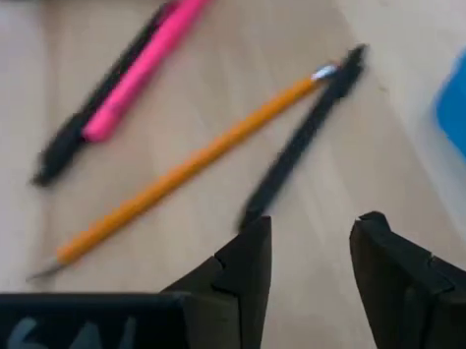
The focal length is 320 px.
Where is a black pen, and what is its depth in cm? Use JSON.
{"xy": [346, 77], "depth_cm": 19.6}
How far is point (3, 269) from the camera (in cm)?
13.4
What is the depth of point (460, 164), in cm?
17.6
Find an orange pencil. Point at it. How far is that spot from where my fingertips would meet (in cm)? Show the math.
Where the fingertips would meet: at (309, 228), depth ~ 10.9 cm
Orange pencil: at (107, 225), depth ~ 14.4 cm
Ahead = object depth - fingertip depth = 14.4 - 10.9 = 3.5 cm
Right of the fingertips ~ -8.8 cm
Down from the fingertips ~ 0.5 cm
Distance = sqrt(ahead**2 + right**2 + down**2) = sqrt(3.5**2 + (-8.8)**2 + 0.5**2) = 9.5 cm
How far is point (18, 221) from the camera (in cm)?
14.4
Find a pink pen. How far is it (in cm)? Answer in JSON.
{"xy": [177, 23], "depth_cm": 20.0}
